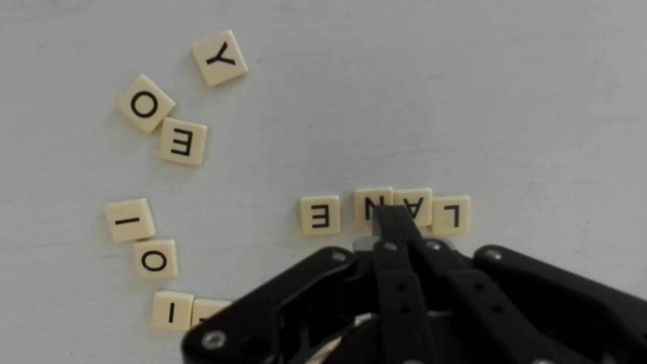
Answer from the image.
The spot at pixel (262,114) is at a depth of 6.6 inches.
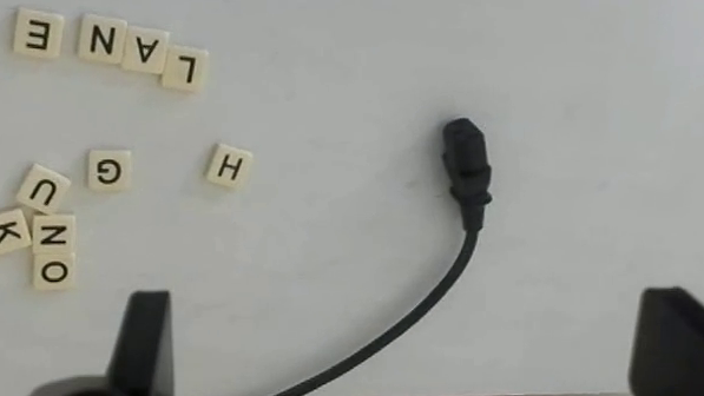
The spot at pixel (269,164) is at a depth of 16.3 inches.
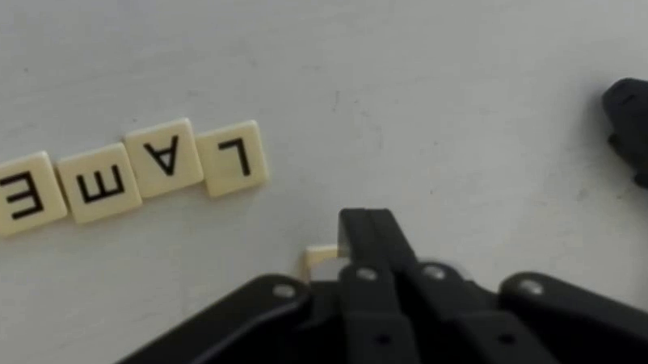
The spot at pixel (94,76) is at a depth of 6.1 inches.
